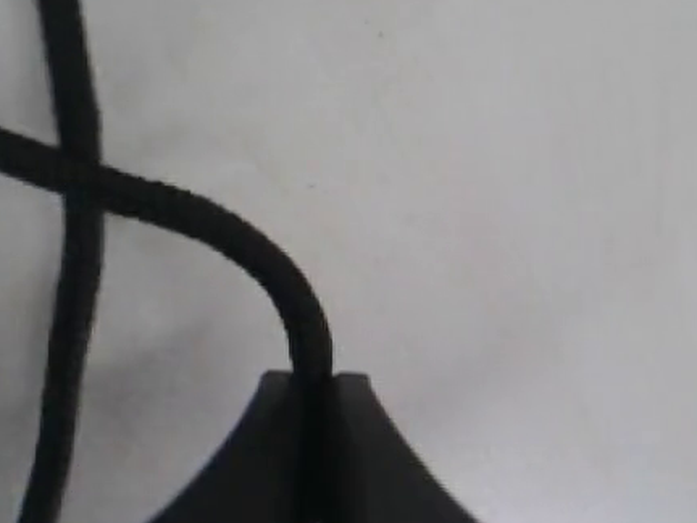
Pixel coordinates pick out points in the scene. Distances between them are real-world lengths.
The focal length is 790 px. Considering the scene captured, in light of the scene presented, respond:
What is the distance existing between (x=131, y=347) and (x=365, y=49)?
7.8cm

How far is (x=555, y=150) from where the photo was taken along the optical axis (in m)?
0.203

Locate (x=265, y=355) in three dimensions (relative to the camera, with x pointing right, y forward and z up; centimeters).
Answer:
(-1.8, 17.1, -2.0)

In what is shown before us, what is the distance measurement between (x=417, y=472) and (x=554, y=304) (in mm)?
135

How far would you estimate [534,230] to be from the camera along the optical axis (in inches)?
8.11

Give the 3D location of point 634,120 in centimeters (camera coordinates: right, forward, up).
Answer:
(7.5, 21.6, 3.8)

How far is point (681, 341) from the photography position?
0.250 metres

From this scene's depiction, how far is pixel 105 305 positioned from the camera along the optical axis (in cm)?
14.9

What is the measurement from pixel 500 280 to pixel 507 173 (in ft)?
0.089

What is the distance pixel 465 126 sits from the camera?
18.6 centimetres

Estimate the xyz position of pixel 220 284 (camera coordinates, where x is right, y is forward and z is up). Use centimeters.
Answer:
(-2.6, 16.1, -0.5)

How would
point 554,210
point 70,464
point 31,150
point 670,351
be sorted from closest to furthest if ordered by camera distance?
1. point 31,150
2. point 70,464
3. point 554,210
4. point 670,351

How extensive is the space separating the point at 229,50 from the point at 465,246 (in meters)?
0.077

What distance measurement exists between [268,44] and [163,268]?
4.9 cm

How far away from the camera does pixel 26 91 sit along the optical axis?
0.433 ft

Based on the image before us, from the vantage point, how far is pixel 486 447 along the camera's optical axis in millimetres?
215

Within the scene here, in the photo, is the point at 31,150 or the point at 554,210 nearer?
the point at 31,150

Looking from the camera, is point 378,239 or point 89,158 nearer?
point 89,158

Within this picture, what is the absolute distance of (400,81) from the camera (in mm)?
174

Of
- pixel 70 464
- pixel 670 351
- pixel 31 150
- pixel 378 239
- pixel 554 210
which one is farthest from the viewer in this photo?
pixel 670 351

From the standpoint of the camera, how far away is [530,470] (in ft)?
0.743

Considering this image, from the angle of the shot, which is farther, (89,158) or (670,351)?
(670,351)
